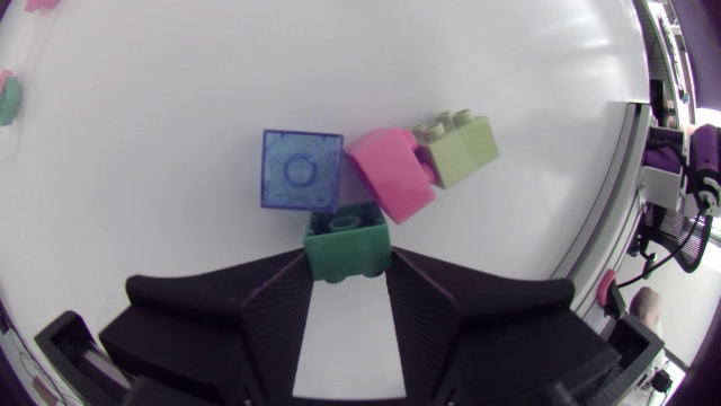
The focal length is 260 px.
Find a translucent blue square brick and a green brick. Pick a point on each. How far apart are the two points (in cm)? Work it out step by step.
Translucent blue square brick: at (301, 153), depth: about 9.6 cm
Green brick: at (346, 248), depth: about 9.0 cm
Difference across the image: about 3.9 cm
Depth difference = 9.6 - 9.0 = 0.6 cm
Straight-line distance = sqrt(difference across the image^2 + depth difference^2) = sqrt(3.9^2 + 0.6^2) = 3.9 cm
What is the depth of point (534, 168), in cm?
13.8
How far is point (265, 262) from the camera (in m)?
0.072
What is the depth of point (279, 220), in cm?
11.8
